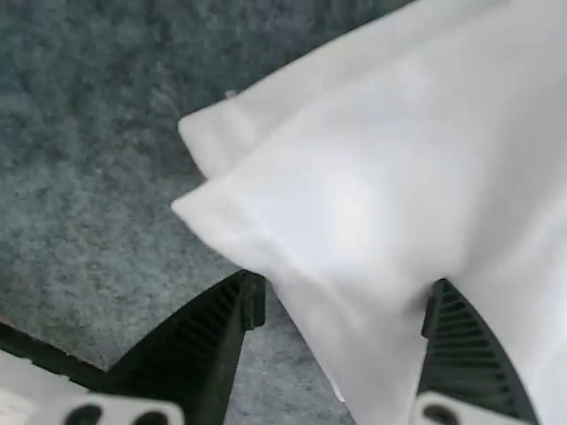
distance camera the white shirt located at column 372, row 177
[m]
~0.103 m.
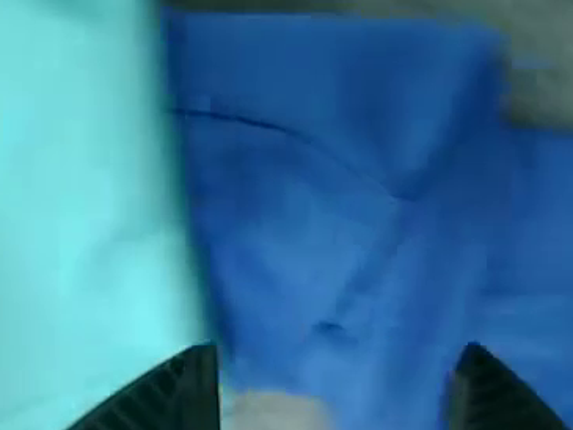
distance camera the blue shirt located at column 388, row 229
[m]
~0.148 m.
